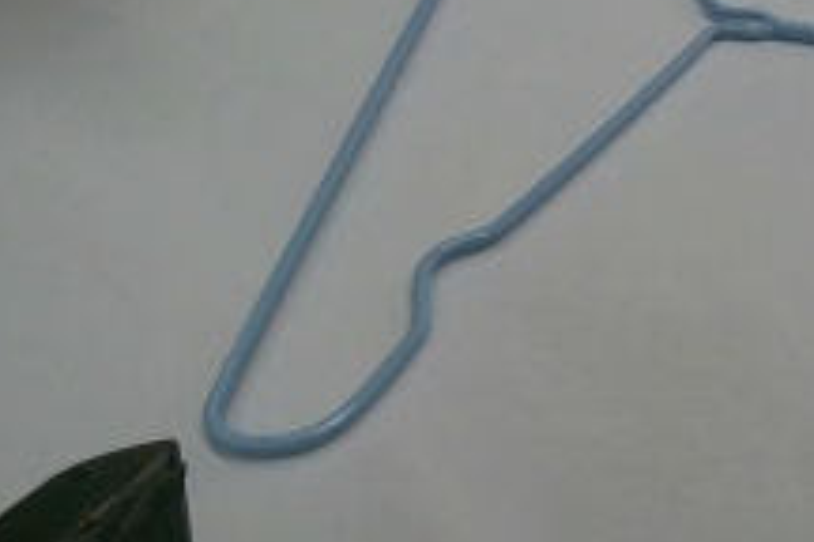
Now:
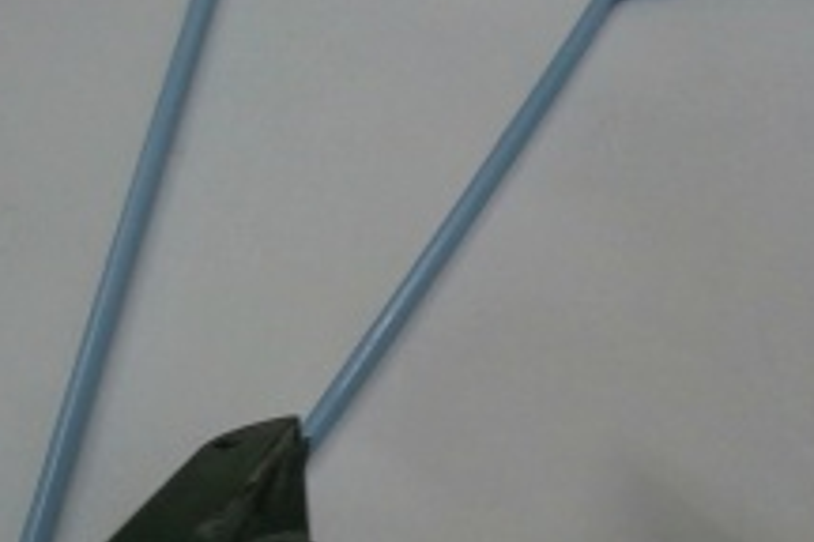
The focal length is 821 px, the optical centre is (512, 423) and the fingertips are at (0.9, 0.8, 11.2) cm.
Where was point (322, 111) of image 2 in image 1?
[510, 69]
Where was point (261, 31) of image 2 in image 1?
[470, 23]
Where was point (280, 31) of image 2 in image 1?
[483, 25]
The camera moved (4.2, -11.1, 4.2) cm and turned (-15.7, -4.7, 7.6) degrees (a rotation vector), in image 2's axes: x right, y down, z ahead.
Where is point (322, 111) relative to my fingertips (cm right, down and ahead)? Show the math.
Same point in image 1: (510, 69)
Lens distortion: small
With the camera's turn undone = (510, 69) rotated by (15.7, 4.7, -7.6) degrees = (511, -243)
Shift in y = -243 - 111 = -354 px
Pixels from centre = -243 - 423 = -666 px
Depth = (focal length * move down - pixels from centre * move ahead) / shift = (821 * (-11.1) - (-666) * 4.2) / (-354) = (-9113.1 - (-2797.2)) / (-354) = -6315.9 / (-354) = 17.8 cm
Right of the camera = (x - centre x) * depth / focal length = (322 - 512) * 17.8 / 821 = -4.1 cm
Down from the camera = (y - centre y) * depth / focal length = (111 - 423) * 17.8 / 821 = -6.8 cm
Offset = (right, down, depth) - fingertips = (-4.1, -6.8, 17.8) - (0.9, 0.8, 11.2) = (-5.0, -7.6, 6.6) cm
Would the fingertips close on that exact spot? no
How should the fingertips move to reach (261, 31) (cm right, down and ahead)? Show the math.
Same point in image 1: (470, 23)
Lens distortion: small
With the camera's turn undone = (470, 23) rotated by (15.7, 4.7, -7.6) degrees = (456, -298)
Shift in y = -298 - 31 = -329 px
Pixels from centre = -298 - 423 = -721 px
Depth = (focal length * move down - pixels from centre * move ahead) / shift = (821 * (-11.1) - (-721) * 4.2) / (-329) = (-9113.1 - (-3028.2)) / (-329) = -6084.9 / (-329) = 18.5 cm
Right of the camera = (x - centre x) * depth / focal length = (261 - 512) * 18.5 / 821 = -5.7 cm
Down from the camera = (y - centre y) * depth / focal length = (31 - 423) * 18.5 / 821 = -8.8 cm
Offset = (right, down, depth) - fingertips = (-5.7, -8.8, 18.5) - (0.9, 0.8, 11.2) = (-6.6, -9.6, 7.3) cm
Would the fingertips close on that exact spot? no
